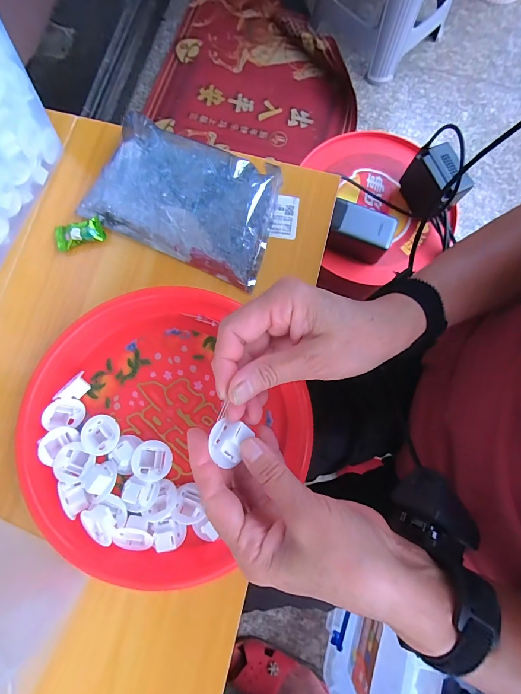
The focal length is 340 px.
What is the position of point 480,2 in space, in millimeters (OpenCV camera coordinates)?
(692, -1084, 1067)

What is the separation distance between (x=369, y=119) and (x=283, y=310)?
1026mm

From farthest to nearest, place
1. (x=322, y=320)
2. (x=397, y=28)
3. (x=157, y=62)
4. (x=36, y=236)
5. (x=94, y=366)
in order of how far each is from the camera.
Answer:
(x=157, y=62), (x=397, y=28), (x=36, y=236), (x=94, y=366), (x=322, y=320)

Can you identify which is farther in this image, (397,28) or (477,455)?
(397,28)

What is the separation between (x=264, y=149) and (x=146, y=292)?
2.662 ft

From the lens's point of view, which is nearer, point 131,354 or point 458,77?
point 131,354

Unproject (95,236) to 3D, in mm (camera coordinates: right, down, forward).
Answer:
(-164, -110, 337)

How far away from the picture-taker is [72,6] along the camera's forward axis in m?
0.906

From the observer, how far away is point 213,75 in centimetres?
97.9

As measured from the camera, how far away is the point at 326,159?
0.548 m

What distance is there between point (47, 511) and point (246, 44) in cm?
126.6

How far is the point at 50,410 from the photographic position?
0.950 feet

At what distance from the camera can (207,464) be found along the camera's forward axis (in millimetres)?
211

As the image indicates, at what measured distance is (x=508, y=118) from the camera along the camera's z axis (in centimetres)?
98.3

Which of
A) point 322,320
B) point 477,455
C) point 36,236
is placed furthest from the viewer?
point 36,236

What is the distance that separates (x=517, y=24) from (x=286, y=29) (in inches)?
28.50

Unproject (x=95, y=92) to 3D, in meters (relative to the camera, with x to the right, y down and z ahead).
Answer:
(-0.425, -0.658, 0.875)

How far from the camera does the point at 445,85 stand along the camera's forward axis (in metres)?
0.999

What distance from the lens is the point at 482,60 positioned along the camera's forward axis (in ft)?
3.331

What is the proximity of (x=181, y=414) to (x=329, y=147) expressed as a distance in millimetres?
487

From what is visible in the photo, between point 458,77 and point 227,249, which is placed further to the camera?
point 458,77

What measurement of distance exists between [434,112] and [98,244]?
1.090 meters

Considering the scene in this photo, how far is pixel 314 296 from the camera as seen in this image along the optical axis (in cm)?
20.8
